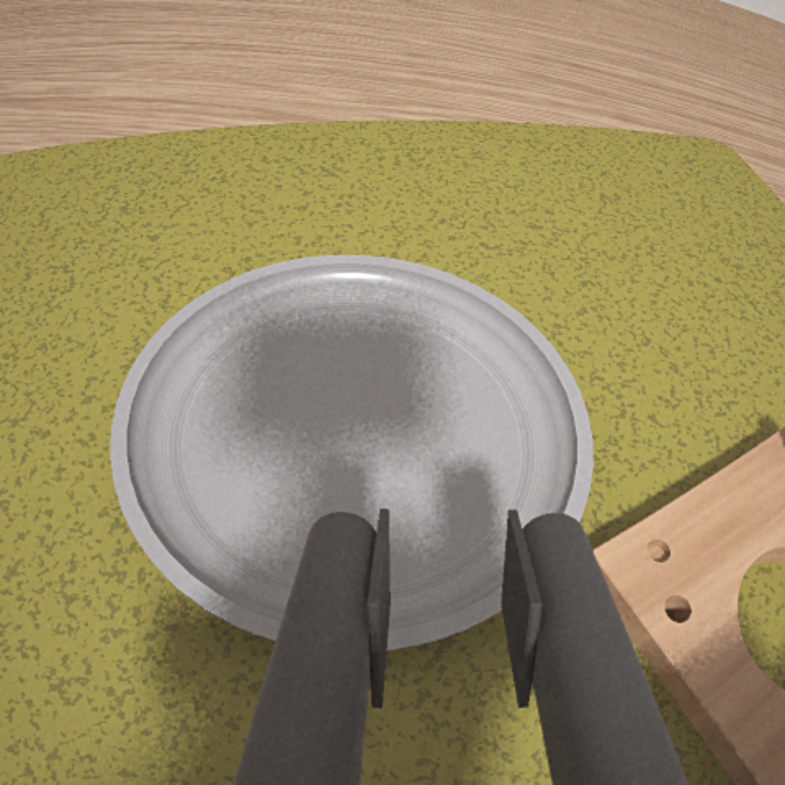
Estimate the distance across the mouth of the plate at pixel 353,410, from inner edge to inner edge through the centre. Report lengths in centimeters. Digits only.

13

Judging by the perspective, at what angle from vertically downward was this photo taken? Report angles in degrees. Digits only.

40

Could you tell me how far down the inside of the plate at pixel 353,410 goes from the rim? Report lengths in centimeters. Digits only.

1

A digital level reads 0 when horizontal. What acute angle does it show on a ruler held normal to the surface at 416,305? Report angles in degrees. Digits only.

68

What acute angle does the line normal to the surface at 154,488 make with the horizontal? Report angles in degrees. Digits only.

62

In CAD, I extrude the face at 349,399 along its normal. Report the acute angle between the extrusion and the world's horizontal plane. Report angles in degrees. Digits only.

90

